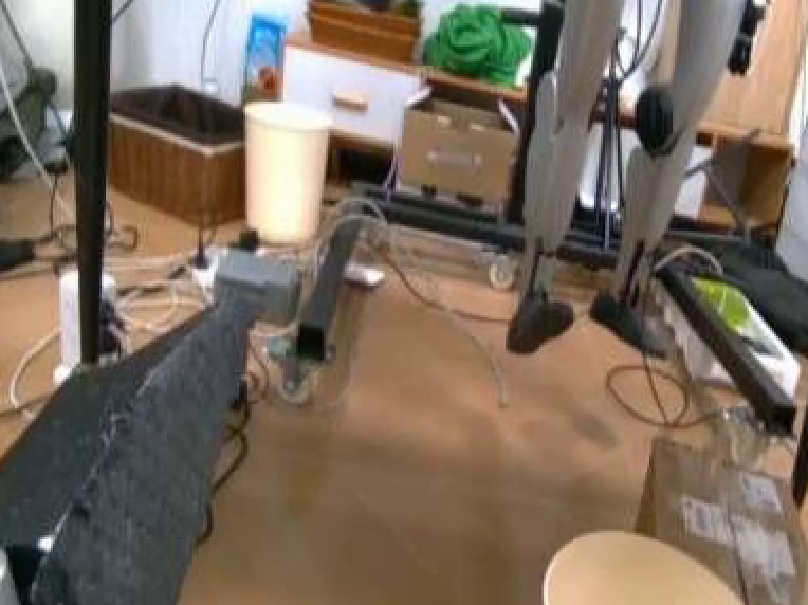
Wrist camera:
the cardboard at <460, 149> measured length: 1.1 feet
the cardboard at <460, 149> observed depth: 7.0 feet
